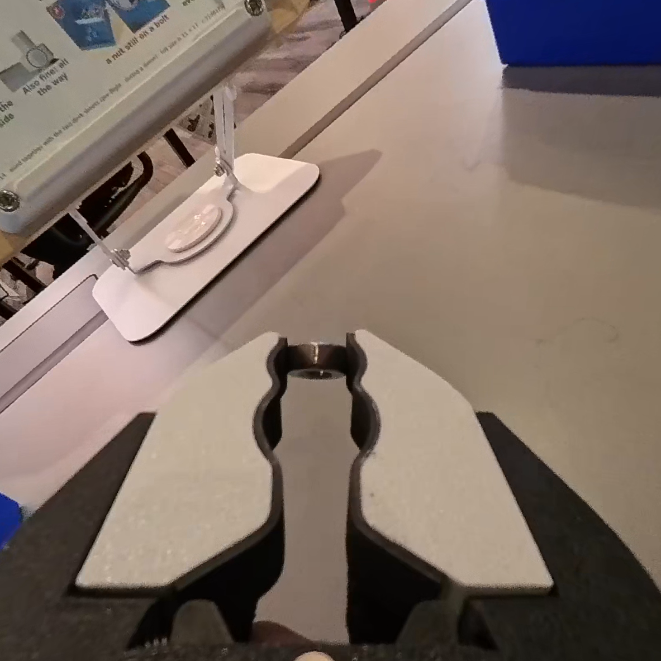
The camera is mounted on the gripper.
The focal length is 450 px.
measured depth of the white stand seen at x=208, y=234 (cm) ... 41.5
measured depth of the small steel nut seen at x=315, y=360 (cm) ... 12.2
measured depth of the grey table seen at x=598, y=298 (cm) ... 21.2
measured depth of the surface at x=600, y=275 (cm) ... 22.0
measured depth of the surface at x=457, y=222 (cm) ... 28.9
